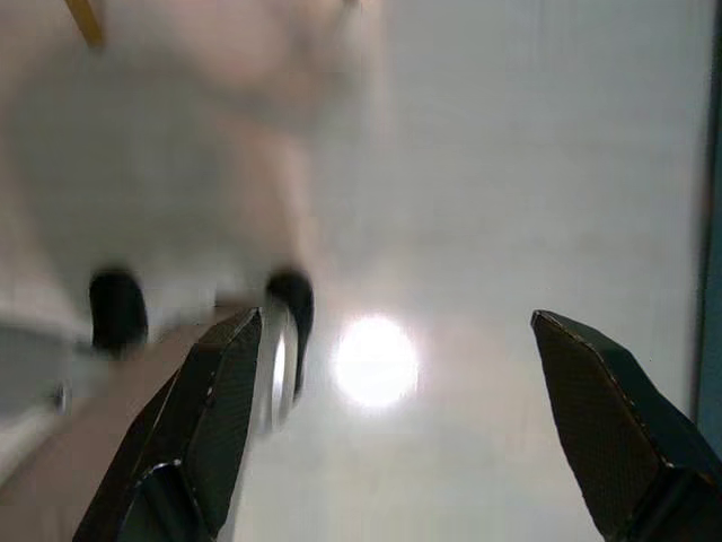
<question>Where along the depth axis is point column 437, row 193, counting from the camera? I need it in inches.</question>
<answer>23.1</answer>
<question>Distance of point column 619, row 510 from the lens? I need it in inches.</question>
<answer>3.0</answer>
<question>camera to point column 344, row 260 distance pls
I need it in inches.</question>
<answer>23.3</answer>
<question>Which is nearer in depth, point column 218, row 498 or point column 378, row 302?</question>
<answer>point column 218, row 498</answer>
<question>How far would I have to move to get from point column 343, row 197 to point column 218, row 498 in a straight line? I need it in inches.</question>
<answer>20.4</answer>
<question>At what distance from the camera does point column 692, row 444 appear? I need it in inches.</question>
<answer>2.7</answer>
